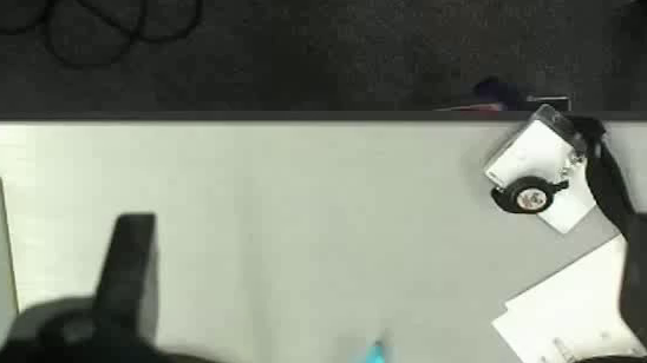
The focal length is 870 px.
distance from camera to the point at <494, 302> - 71.0 cm
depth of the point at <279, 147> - 65.6 cm
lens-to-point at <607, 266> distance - 69.6 cm
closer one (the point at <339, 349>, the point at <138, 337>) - The point at <138, 337>
